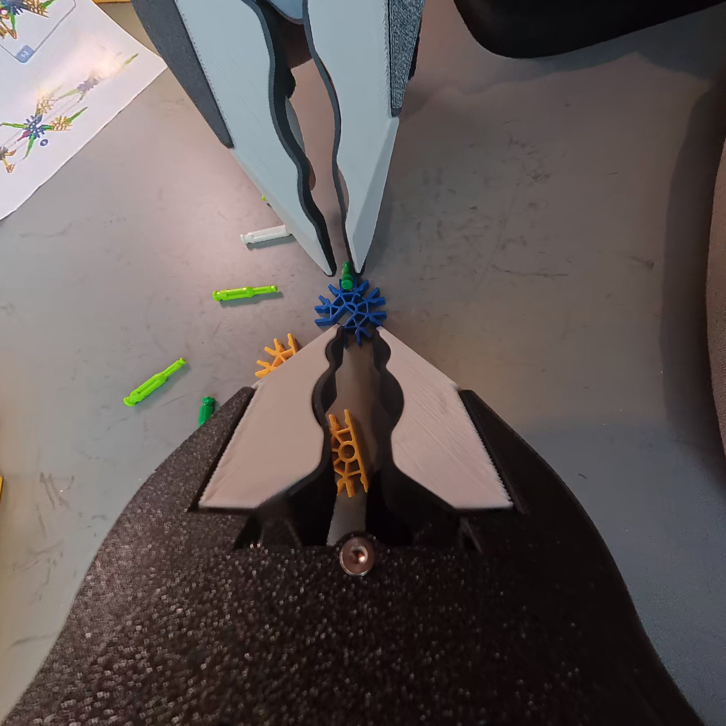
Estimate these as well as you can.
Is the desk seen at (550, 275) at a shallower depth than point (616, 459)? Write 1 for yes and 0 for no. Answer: 0
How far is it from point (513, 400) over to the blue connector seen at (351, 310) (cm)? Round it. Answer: 9 centimetres or so.
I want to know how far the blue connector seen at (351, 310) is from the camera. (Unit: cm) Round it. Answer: About 16 centimetres from the camera.
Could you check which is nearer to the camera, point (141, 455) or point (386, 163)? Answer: That would be point (386, 163).
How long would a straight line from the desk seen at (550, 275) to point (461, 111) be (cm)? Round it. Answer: roughly 12 centimetres
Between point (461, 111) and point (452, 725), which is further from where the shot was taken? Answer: My answer is point (461, 111).
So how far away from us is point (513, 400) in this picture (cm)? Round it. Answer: Maybe 14 centimetres.
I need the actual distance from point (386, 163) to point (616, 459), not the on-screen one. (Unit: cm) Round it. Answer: Somewhere around 15 centimetres.
